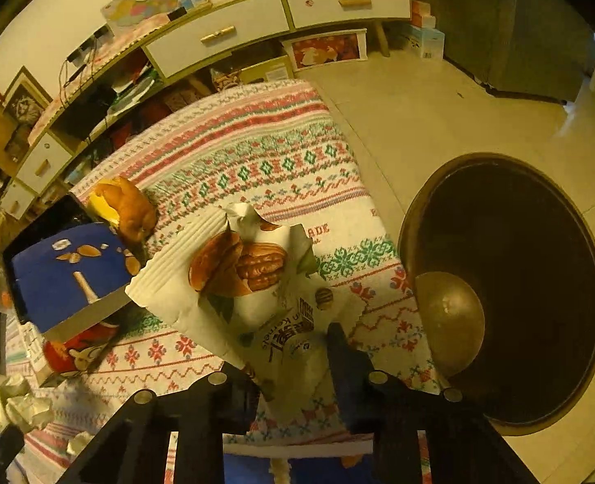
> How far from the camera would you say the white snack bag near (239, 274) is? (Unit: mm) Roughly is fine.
85
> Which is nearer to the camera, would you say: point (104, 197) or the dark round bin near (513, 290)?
point (104, 197)
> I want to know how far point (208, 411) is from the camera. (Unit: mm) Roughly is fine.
58
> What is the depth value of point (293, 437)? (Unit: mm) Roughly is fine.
104
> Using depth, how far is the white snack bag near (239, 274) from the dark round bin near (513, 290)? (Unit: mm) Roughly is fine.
406
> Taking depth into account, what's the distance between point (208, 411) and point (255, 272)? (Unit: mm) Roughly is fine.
50
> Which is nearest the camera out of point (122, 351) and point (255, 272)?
point (255, 272)
